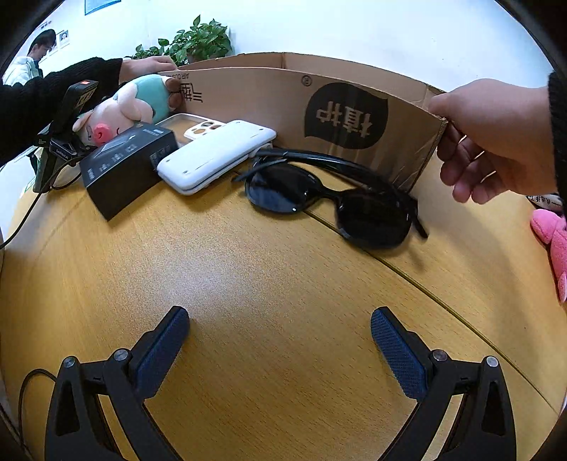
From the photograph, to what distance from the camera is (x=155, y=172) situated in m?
0.181

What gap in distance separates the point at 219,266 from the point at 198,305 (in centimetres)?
2.9

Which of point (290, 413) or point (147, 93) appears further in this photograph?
point (147, 93)

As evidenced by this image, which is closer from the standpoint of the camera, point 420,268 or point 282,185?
point 420,268

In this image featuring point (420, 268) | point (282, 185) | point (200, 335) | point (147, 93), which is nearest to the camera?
point (200, 335)

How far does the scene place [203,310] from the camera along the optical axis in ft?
0.388

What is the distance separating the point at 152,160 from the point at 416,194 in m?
0.259

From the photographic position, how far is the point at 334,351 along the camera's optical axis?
0.345 feet

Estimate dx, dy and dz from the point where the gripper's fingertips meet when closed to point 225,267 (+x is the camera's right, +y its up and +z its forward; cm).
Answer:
(-3.8, 1.9, 0.7)

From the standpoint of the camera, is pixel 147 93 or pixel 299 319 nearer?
pixel 299 319

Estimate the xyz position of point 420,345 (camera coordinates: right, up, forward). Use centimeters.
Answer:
(5.8, -4.4, 7.1)

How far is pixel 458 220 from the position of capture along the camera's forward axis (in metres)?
0.165

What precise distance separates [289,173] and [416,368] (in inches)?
6.15

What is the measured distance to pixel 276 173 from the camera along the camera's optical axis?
17.0 centimetres

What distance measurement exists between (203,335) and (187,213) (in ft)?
0.326

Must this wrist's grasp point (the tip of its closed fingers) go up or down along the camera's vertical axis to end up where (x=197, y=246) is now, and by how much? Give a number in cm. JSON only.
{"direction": "up", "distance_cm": 3.2}

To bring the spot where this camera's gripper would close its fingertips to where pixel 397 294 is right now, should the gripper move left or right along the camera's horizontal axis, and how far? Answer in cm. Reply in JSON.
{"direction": "right", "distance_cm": 7.3}

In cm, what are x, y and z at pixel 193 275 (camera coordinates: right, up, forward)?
(-5.7, -2.3, 13.2)

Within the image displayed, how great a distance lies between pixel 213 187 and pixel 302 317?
132mm

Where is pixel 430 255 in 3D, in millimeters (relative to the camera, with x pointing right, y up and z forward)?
(115, -12, 142)

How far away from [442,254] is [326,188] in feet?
0.366

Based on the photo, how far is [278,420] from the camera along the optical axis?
0.083 metres

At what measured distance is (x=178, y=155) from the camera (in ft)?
0.567

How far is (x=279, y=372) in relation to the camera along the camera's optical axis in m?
0.099

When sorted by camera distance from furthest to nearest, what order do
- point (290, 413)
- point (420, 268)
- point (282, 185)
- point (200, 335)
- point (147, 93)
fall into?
point (147, 93)
point (282, 185)
point (420, 268)
point (200, 335)
point (290, 413)

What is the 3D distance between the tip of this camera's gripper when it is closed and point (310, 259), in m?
0.032

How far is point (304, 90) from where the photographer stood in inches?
5.86
